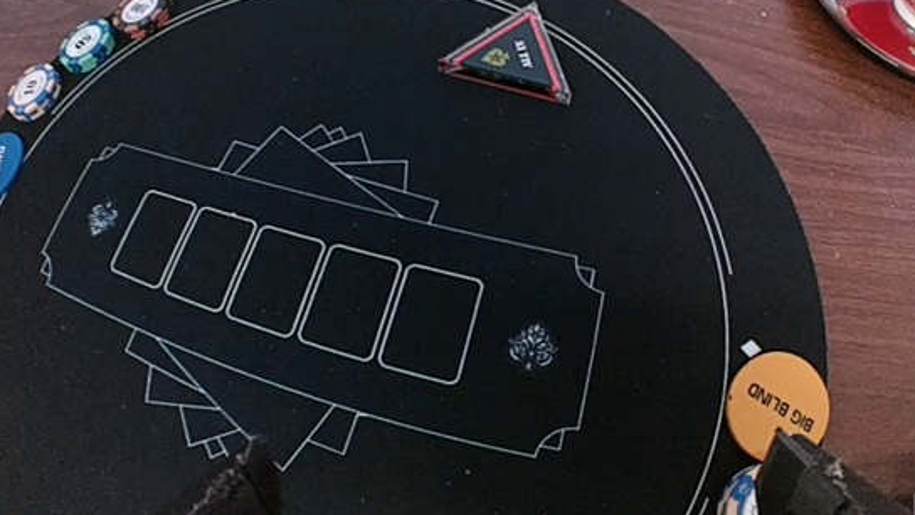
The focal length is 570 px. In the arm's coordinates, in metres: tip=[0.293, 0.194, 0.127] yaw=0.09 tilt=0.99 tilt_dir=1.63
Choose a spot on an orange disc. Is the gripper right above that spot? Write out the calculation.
Orange disc: at (779, 391)
Where the gripper would land: (510, 493)
Gap right in the image ≈ 0.113 m
Gap up in the image ≈ 0.034 m
Image right, in the arm's axes = (cos(yaw), sin(yaw)) = (cos(0.09), sin(0.09)) = (0.996, 0.090)
Image up, in the arm's axes = (-sin(yaw), cos(yaw)) = (-0.090, 0.996)
Move = gap right * image right + gap up * image up = 0.113 * (0.996, 0.090) + 0.034 * (-0.090, 0.996) = (0.109, 0.044) m
New position = tip + move = (0.293, 0.194) + (0.109, 0.044) = (0.402, 0.238) m
Distance to move = sqrt(0.109^2 + 0.044^2) = 0.118 m
Lined up (within 0.02 m)? 0.118 >= 0.02, so no
